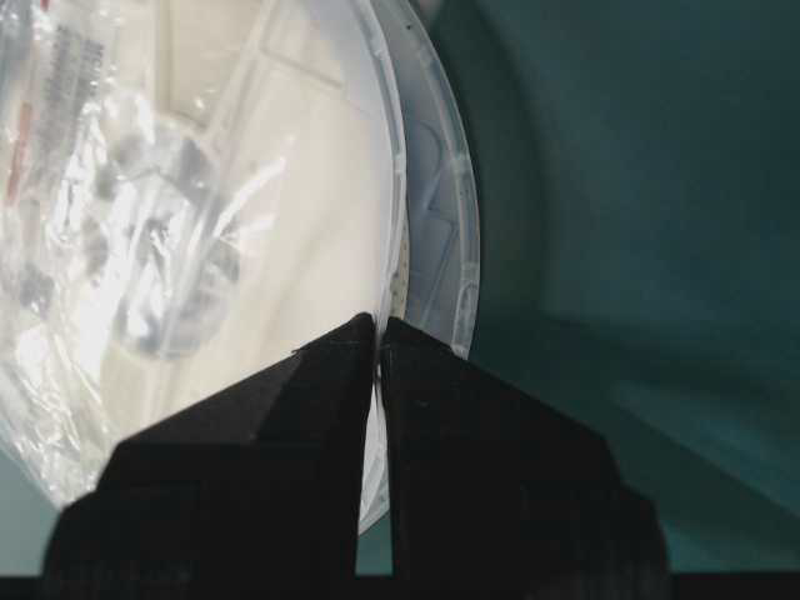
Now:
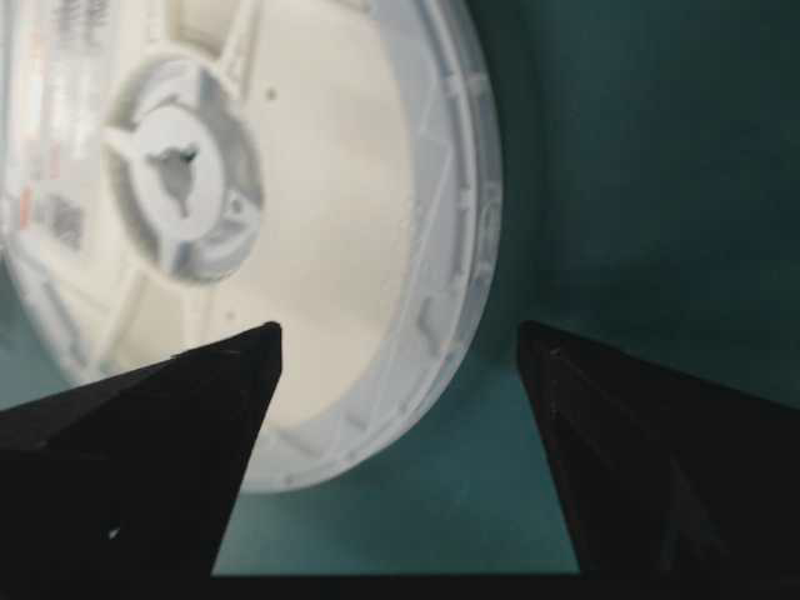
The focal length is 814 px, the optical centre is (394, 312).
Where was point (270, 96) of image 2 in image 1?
moved
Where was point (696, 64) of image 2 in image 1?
out of view
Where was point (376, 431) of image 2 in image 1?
out of view
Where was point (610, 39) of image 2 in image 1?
out of view
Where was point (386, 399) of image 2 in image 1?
out of view
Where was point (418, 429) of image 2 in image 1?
out of view
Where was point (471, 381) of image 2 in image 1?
out of view
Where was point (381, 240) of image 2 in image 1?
out of view
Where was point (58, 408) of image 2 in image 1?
on the gripper
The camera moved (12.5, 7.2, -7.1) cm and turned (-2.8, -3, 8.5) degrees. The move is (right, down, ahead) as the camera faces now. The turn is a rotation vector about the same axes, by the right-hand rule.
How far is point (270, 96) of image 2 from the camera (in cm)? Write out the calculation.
Same point in image 1: it moved, so can't triangulate
Estimated depth ≈ 19.4 cm
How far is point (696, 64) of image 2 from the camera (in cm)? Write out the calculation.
Same point in image 1: out of view, so can't triangulate
Estimated depth ≈ 13.9 cm
